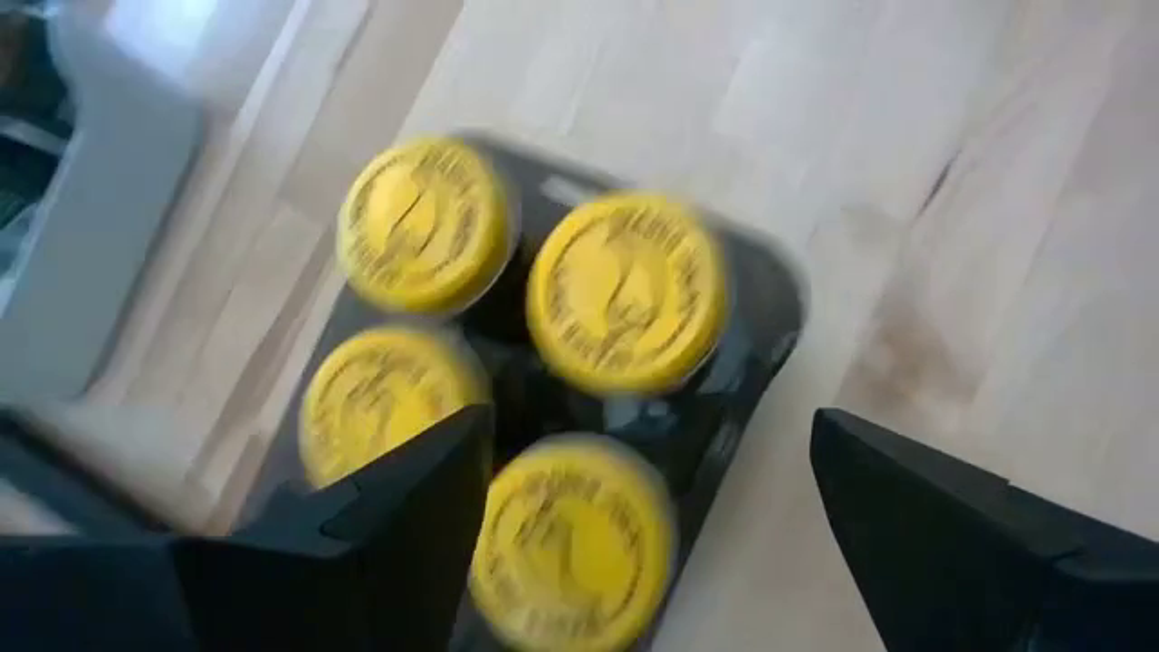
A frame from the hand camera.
Can you estimate how wide the yellow lid at (625, 283) actually is?
(A) 0.9cm
(B) 1.6cm
(C) 4.9cm
(D) 2.8cm
C
I need to know which of the yellow lid at (625, 283) and the dark tray at (754, 326) is farther from the camera.
(A) the dark tray
(B) the yellow lid
A
